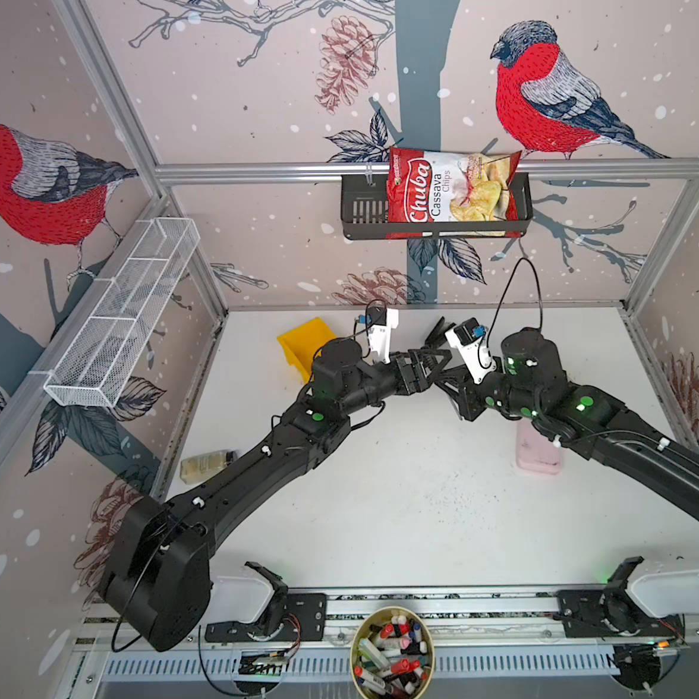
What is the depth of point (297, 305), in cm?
127.3
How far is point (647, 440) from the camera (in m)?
0.492
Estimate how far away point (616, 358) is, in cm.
111.7
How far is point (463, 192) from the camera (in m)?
0.890
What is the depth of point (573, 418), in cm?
52.7
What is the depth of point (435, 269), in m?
1.190
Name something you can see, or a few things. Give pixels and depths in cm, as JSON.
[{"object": "red cassava chips bag", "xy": [431, 193], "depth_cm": 89.7}]
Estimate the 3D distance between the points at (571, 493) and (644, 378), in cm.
38.7
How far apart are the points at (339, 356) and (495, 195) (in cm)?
51.5
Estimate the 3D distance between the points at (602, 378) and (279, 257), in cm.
88.5
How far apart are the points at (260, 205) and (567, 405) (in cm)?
83.7
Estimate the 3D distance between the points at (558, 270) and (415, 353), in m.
0.720
